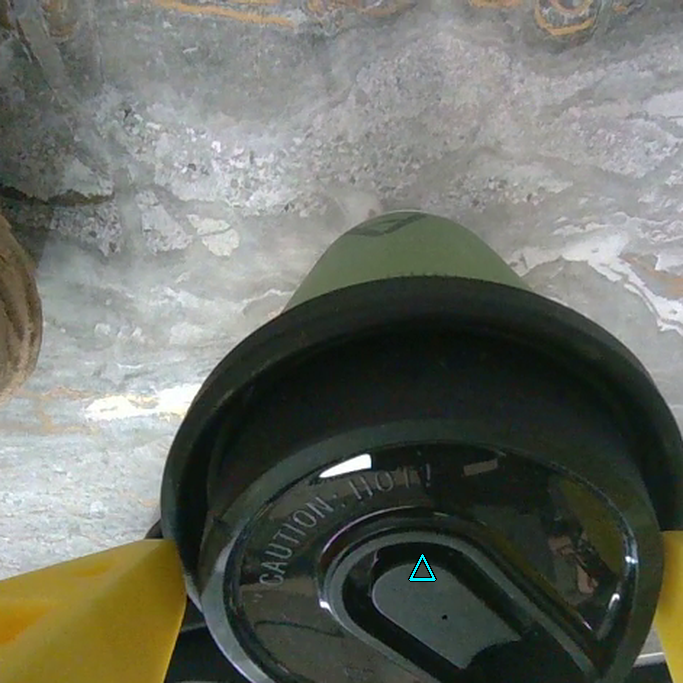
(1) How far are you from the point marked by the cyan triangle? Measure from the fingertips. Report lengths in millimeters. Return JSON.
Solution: {"value_mm": 14}
